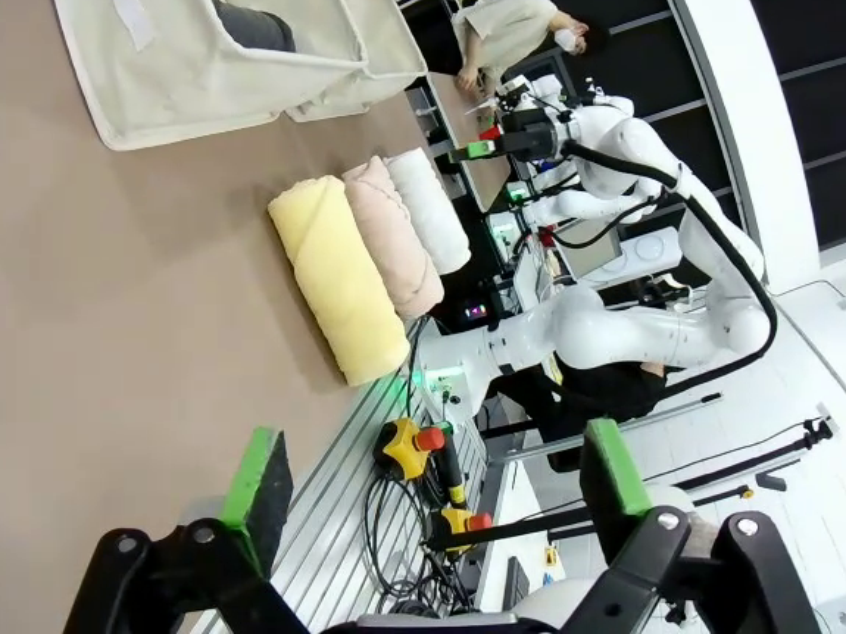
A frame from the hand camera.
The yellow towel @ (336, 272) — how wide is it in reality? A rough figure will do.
8 cm
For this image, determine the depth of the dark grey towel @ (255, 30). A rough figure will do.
45 cm
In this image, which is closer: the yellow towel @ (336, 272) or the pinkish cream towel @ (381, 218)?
The yellow towel
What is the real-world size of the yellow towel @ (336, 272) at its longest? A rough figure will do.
21 cm
